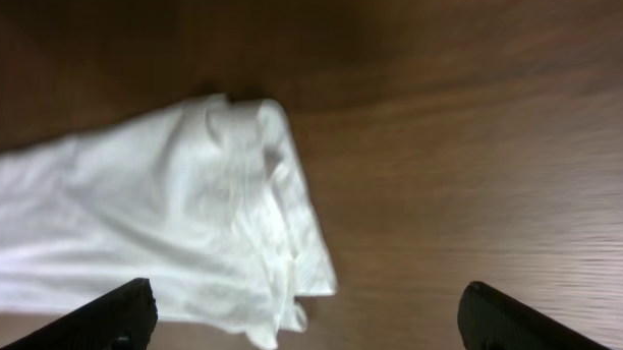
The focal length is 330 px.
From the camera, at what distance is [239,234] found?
223mm

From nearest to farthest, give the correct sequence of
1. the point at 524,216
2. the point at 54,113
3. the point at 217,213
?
the point at 524,216 → the point at 217,213 → the point at 54,113

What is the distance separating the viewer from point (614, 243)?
0.481 ft

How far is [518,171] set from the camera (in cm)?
15.1

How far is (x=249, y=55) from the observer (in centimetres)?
17.9

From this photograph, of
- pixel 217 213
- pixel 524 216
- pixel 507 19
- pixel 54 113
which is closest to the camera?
pixel 507 19

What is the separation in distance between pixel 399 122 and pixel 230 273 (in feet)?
0.523

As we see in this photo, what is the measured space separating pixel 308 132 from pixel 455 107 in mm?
74

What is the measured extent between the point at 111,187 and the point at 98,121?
52mm

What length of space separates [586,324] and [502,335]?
5.11 inches

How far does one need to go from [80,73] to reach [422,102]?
0.749 feet

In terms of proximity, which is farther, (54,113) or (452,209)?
(54,113)

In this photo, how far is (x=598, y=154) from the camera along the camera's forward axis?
0.138 meters

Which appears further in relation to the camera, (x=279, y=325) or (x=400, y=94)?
(x=279, y=325)

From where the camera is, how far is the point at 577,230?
5.91 inches

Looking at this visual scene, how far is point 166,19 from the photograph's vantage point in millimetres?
190

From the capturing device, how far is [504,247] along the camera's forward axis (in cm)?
16.4

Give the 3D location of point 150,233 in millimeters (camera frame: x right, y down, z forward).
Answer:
(-126, 46, 255)

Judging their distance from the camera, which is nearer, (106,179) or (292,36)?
(292,36)

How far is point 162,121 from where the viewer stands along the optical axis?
21.5cm

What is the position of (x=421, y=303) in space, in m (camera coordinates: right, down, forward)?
(0.064, 0.074, 0.190)

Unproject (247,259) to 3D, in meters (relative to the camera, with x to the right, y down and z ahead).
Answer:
(-0.044, 0.059, 0.228)

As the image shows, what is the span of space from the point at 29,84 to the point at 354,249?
0.275m
